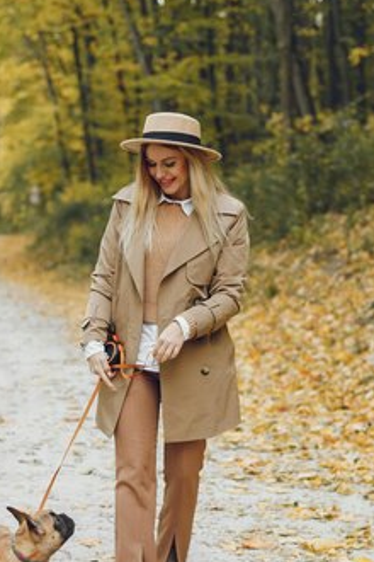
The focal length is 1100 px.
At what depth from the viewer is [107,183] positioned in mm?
26466

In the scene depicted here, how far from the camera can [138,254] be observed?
16.9ft

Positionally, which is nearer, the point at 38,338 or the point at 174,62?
the point at 38,338

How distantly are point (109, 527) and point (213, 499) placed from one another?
0.99m

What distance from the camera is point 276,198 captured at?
1751 cm

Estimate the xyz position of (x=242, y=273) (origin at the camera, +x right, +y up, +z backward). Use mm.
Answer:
(263, 36, -5271)

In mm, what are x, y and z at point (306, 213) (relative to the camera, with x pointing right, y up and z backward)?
(1833, 1027, -16941)

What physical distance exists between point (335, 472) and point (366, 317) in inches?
162

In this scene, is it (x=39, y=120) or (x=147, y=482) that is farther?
(x=39, y=120)

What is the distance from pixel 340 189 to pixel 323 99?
13.1 meters

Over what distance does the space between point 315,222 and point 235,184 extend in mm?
2842

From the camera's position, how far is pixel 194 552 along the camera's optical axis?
6.34 m

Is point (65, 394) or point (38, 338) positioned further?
point (38, 338)

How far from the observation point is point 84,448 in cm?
891

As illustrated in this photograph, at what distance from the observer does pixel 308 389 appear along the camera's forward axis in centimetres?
1097

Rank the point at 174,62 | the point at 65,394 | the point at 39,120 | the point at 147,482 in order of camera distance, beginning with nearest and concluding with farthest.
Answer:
the point at 147,482 < the point at 65,394 < the point at 174,62 < the point at 39,120

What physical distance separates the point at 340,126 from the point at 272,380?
21.1 ft

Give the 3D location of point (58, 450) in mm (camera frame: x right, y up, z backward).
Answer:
(-1025, -1351, -8768)

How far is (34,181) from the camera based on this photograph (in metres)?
32.4

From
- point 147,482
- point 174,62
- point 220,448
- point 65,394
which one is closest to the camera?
point 147,482

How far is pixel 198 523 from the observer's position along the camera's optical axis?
274 inches

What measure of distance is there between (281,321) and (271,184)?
14.3ft

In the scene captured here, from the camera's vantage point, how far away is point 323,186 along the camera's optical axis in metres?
16.8
